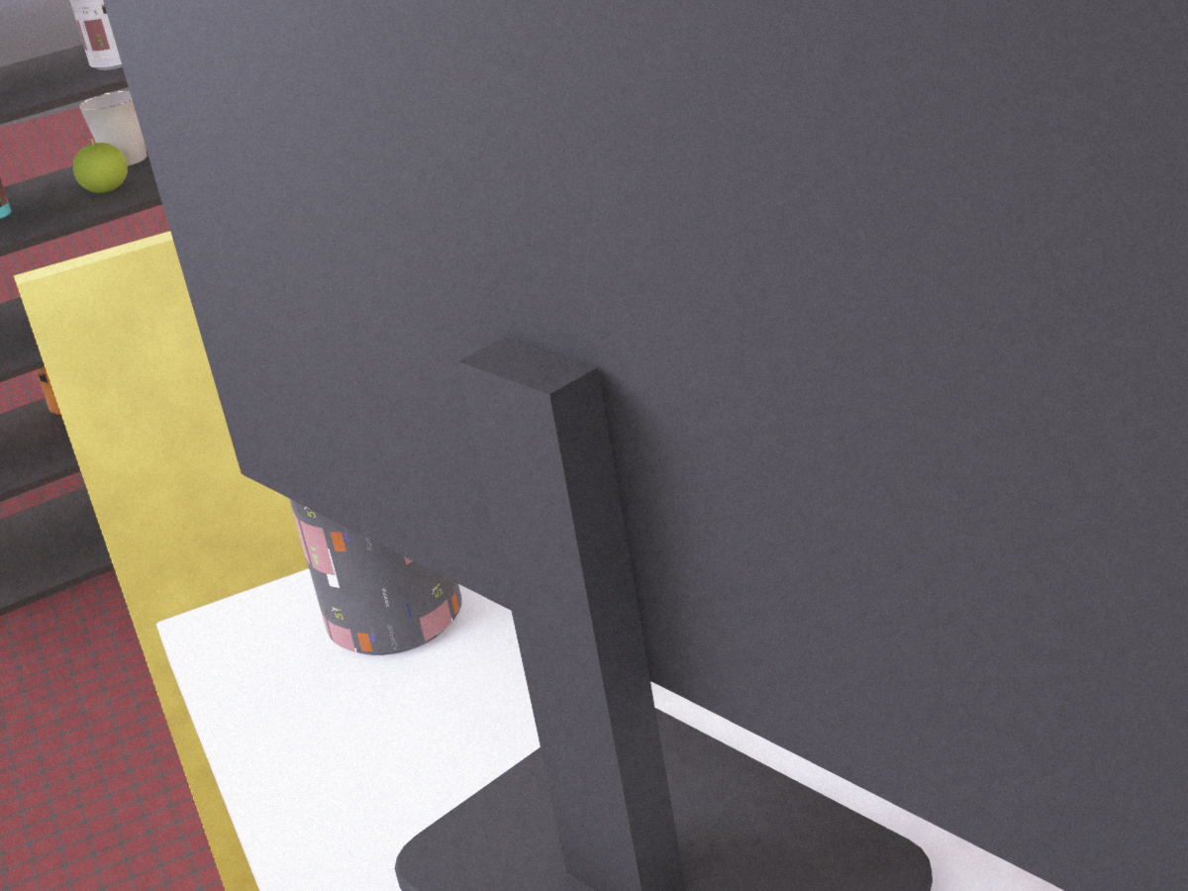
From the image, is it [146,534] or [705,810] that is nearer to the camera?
[705,810]

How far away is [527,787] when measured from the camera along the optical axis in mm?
849

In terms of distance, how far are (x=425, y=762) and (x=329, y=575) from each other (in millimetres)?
132

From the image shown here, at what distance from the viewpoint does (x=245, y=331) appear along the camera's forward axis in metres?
0.85

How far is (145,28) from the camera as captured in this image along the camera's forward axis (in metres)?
0.79

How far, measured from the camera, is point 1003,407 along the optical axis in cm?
49.8

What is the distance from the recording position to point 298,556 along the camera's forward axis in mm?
1354

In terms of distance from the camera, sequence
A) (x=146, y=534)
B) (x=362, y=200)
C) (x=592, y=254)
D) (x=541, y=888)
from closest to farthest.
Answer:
1. (x=592, y=254)
2. (x=362, y=200)
3. (x=541, y=888)
4. (x=146, y=534)

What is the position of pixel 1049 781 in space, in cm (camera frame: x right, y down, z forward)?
(15.1, 11.1, 55.4)

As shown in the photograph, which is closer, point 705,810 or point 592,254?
point 592,254

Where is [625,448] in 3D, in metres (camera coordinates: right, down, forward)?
(0.012, 0.001, 0.652)

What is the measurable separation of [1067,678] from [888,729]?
3.70 inches

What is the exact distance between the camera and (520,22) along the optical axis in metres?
0.59

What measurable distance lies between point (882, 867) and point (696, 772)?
0.376 feet

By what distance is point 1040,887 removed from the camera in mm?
750

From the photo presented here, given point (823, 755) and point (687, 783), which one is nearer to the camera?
point (823, 755)

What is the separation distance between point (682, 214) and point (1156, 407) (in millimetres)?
179

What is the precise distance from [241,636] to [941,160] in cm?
67.0

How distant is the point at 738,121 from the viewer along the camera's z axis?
1.732 feet

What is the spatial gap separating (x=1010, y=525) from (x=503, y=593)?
0.31 meters

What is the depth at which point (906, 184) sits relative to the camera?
0.49 m

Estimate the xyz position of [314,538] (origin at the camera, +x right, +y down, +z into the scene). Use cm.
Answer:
(-15.9, 5.3, 95.5)

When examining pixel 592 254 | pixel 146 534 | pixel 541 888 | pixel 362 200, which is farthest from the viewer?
pixel 146 534
